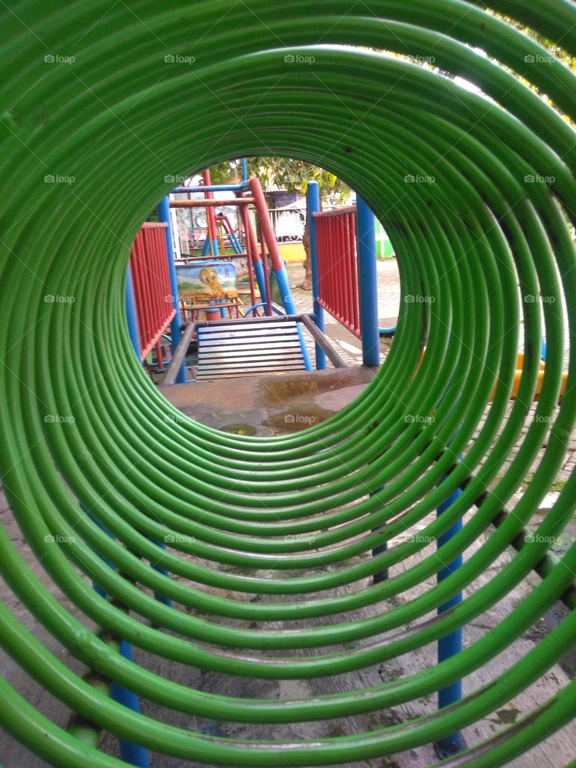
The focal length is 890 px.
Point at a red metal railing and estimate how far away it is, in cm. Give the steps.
Pixel: (151, 285)
Edges: (144, 359), (150, 222)
Apparent span = sqrt((150 - 144)**2 + (359 - 222)**2) = 137 px
Real span ~ 63.0 cm
Depth = focal length * real span / apparent span = 890 * 63.0 / 137 = 409.3 cm
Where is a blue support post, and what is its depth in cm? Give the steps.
Pixel: (453, 638)
Edges: (449, 756), (458, 488)
Apparent span = sqrt((458 - 449)**2 + (756 - 488)**2) = 268 px
Real span ~ 71.4 cm
Depth = focal length * real span / apparent span = 890 * 71.4 / 268 = 237.1 cm
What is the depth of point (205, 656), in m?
2.148
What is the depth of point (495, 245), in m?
2.264
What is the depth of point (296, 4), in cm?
188.0
